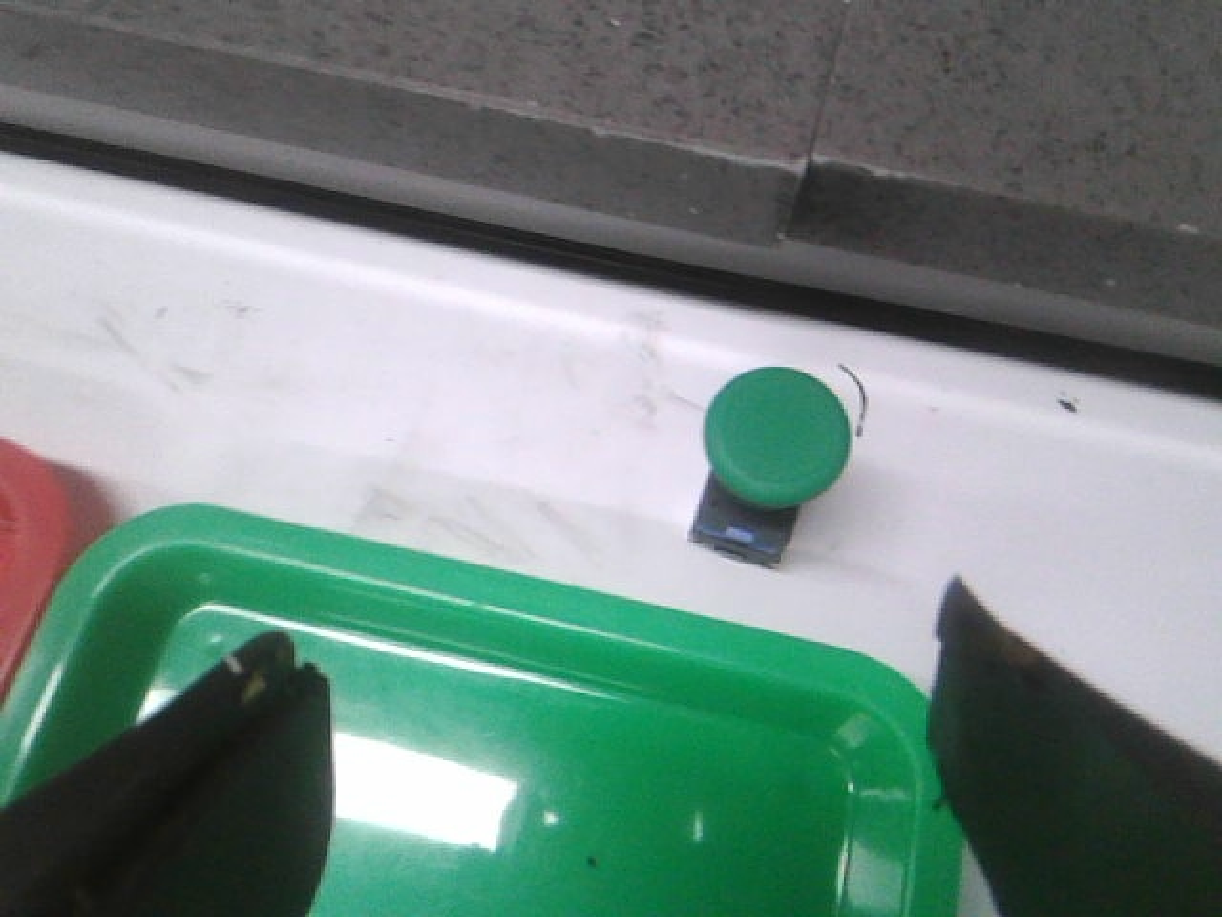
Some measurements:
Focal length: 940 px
From where the picture was taken, the green button is about 242 mm away.
For the green button, the width is 37 mm.
